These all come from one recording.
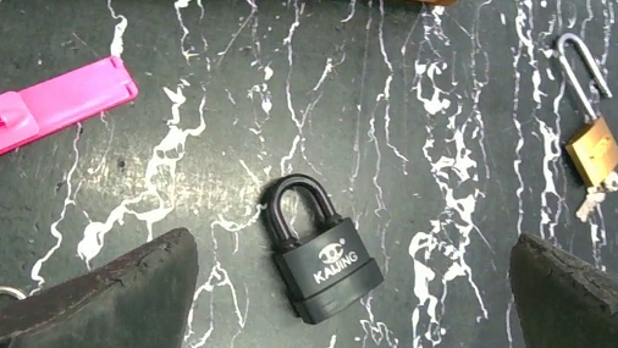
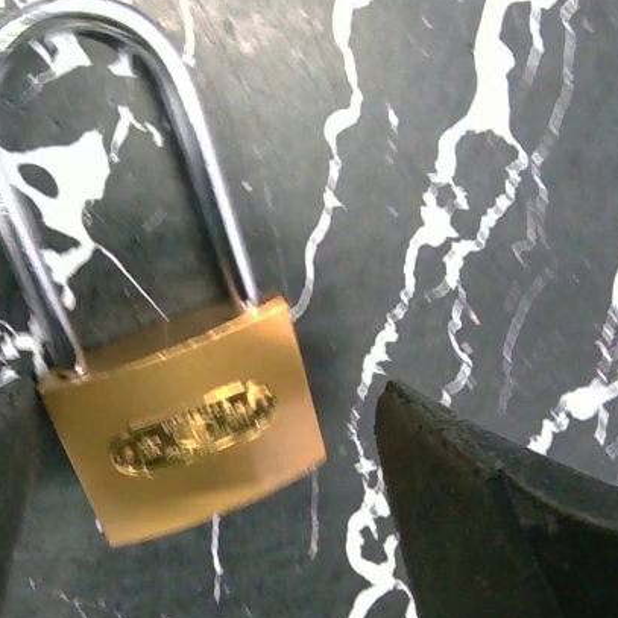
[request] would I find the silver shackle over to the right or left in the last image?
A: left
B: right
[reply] A: left
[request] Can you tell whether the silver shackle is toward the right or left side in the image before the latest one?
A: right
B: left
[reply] A: right
